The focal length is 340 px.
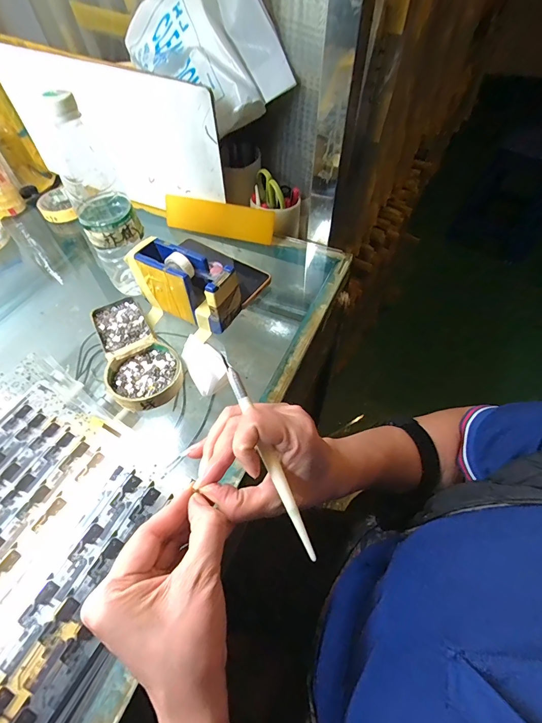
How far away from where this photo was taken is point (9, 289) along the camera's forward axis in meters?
0.72

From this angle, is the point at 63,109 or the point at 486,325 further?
the point at 486,325

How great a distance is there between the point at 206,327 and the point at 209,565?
29.3cm

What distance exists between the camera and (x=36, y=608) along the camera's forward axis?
0.884 ft

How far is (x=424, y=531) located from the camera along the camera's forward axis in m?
0.27

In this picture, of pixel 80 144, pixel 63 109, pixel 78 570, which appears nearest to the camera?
pixel 78 570

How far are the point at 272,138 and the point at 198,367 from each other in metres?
0.41

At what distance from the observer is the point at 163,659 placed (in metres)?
0.17

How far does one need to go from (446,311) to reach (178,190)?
152.8 centimetres

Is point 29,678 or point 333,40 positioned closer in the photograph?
point 29,678

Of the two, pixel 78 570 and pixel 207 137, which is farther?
pixel 207 137

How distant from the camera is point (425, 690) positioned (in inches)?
7.23

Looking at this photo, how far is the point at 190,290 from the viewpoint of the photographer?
0.40 metres

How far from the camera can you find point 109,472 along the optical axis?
0.33 m

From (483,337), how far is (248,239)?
155.6 cm

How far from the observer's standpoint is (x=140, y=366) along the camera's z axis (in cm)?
40.3

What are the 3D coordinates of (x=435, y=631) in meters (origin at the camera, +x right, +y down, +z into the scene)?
(0.097, 0.159, 0.200)

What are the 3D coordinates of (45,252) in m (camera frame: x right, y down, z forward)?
(-0.470, -0.227, 0.709)

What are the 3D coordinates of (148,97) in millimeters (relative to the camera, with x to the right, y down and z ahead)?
(-173, -374, 483)

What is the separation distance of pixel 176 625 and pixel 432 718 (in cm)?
14.0

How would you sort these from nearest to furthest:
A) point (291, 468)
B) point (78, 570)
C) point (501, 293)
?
point (291, 468)
point (78, 570)
point (501, 293)

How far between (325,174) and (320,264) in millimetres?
128

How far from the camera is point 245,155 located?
58.4 centimetres
